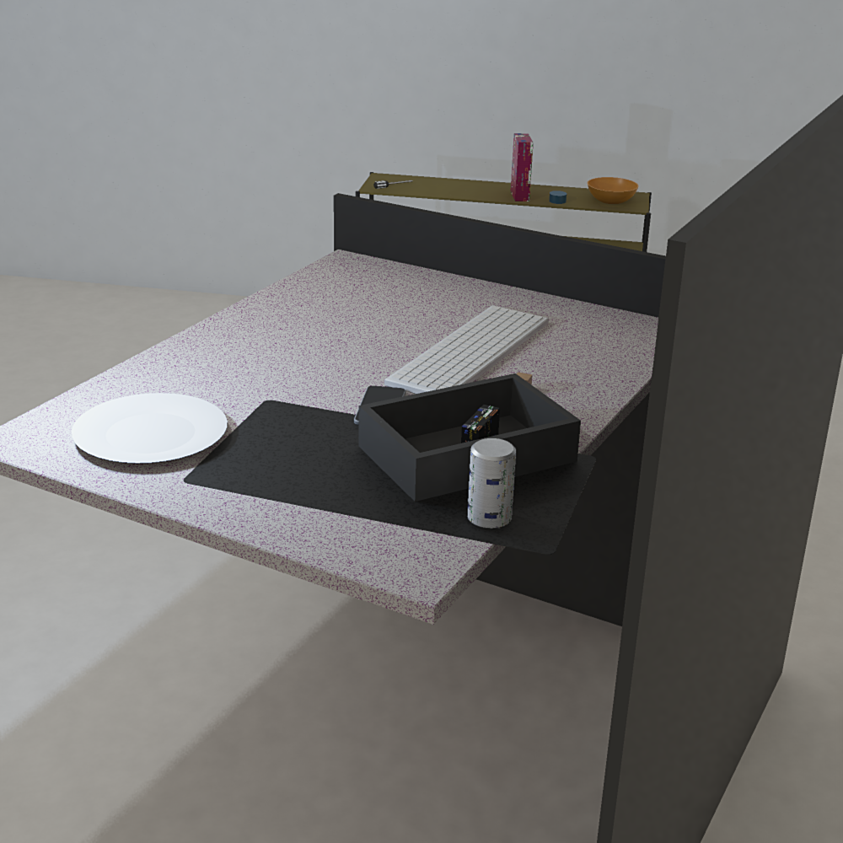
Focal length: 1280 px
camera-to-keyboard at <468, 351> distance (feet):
8.0
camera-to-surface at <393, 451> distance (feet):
6.6
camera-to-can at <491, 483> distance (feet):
6.1
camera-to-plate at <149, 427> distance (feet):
7.0
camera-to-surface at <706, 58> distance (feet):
13.7
